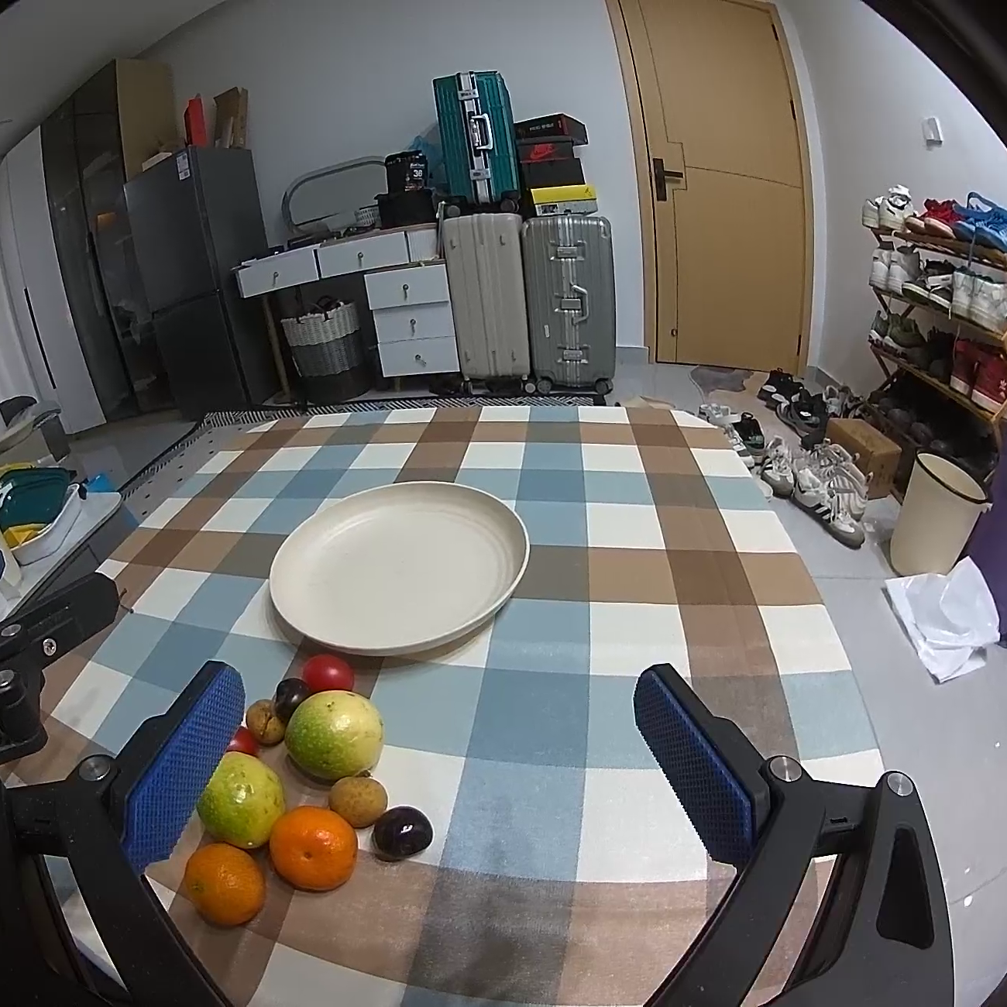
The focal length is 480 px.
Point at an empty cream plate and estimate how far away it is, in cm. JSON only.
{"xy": [400, 566], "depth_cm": 38.5}
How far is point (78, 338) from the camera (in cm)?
252.2
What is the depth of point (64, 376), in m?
2.70
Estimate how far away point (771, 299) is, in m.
2.06
